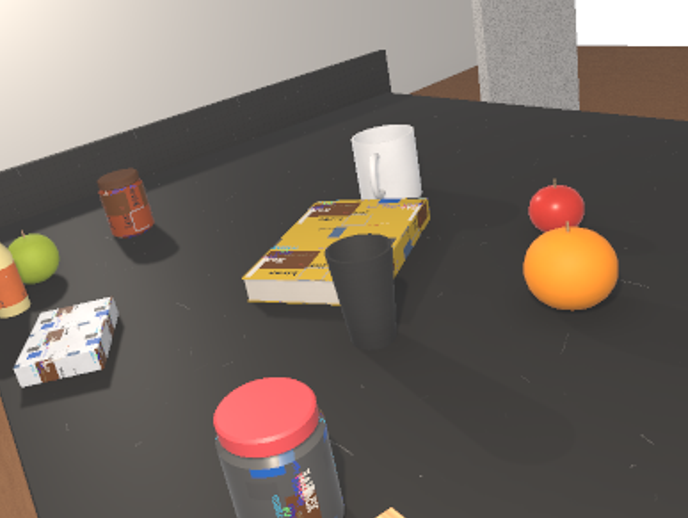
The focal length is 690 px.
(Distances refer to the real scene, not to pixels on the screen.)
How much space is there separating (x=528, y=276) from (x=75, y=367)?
0.484 metres

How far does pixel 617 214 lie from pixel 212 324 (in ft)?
1.662

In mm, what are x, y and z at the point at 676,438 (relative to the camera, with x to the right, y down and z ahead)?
(234, 128, 528)

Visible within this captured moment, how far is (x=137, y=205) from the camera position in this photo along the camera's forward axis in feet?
3.598

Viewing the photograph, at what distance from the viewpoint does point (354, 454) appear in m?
0.558

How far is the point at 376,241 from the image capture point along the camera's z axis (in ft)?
2.272

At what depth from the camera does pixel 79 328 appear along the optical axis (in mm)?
779

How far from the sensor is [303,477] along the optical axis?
44.6 centimetres

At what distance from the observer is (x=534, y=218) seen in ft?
2.783

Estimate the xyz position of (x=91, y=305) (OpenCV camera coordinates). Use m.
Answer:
(-0.317, 0.059, 0.832)

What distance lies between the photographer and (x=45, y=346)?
2.469ft

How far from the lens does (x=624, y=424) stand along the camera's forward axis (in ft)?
1.800

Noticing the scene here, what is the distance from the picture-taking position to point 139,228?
3.633ft

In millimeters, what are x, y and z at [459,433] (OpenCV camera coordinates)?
(89, 139, 564)

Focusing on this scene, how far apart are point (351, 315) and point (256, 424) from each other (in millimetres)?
247
